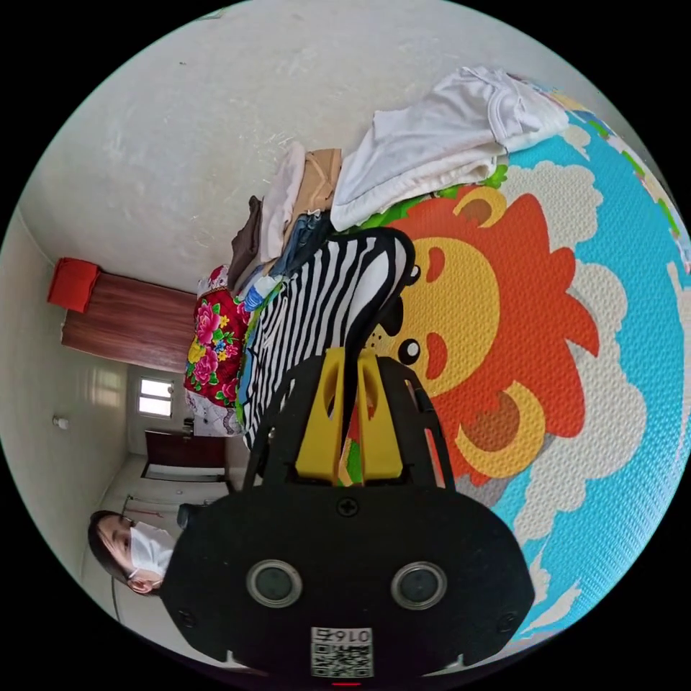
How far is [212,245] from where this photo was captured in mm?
1007

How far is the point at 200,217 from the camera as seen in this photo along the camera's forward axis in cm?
77.3

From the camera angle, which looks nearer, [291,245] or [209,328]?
[291,245]

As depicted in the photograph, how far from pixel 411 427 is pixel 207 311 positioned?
149.8 cm

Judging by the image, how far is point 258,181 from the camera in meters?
0.627

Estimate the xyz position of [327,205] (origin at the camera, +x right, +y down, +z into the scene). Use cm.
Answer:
(-4.8, -35.6, 42.4)

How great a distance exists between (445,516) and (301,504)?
0.130 feet

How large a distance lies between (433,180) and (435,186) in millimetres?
12

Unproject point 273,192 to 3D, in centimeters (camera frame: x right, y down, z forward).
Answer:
(-27.4, -59.5, 60.0)

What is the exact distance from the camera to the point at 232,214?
31.22 inches

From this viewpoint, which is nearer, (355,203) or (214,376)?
(355,203)

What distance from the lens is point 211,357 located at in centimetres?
115.7

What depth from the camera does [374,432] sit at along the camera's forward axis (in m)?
0.071

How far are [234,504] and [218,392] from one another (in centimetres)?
130.2

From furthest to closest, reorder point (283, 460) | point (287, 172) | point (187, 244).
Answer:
point (187, 244)
point (287, 172)
point (283, 460)

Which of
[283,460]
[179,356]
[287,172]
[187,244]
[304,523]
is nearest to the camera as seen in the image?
[304,523]

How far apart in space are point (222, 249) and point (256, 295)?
0.540 meters

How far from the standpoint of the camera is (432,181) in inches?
9.34

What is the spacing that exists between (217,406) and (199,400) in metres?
0.280

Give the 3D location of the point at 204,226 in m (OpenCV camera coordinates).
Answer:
(-0.798, -0.695, 0.842)

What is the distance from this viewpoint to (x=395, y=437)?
6.9 centimetres

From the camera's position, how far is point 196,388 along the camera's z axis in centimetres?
119.2

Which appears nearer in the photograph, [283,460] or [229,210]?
[283,460]
